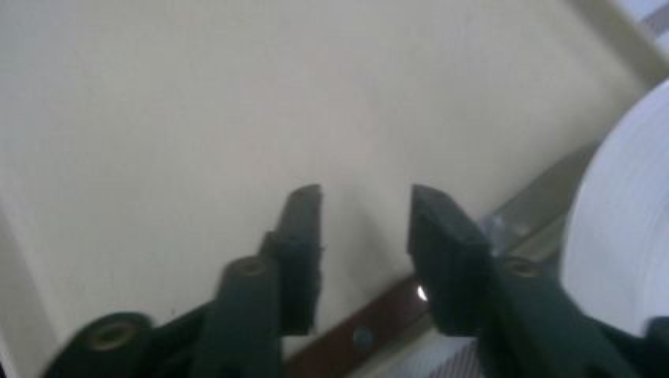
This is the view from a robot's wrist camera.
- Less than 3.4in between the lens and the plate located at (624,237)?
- no
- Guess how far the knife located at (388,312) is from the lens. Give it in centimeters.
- approximately 12.4cm
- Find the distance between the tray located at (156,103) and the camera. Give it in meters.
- approximately 0.144m
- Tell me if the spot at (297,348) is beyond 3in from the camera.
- yes
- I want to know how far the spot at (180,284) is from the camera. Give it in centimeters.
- approximately 12.9cm
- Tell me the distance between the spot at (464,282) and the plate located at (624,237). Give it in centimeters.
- approximately 7.6cm
